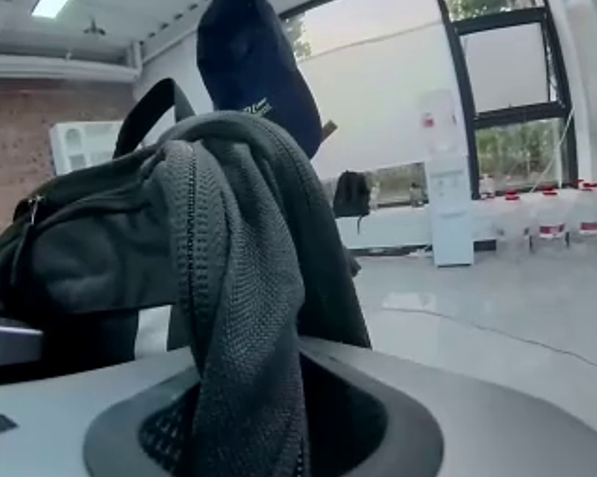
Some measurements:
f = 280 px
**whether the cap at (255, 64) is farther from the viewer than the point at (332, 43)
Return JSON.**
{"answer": false}

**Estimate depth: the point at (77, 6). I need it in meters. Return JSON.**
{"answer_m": 1.552}

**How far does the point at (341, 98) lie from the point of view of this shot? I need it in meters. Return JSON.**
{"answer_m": 2.464}

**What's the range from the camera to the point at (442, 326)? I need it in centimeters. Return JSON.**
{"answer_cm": 144.6}

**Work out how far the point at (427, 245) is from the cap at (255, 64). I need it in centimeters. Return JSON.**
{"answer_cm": 232.6}

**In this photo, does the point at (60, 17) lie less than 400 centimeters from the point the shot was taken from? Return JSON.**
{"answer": true}

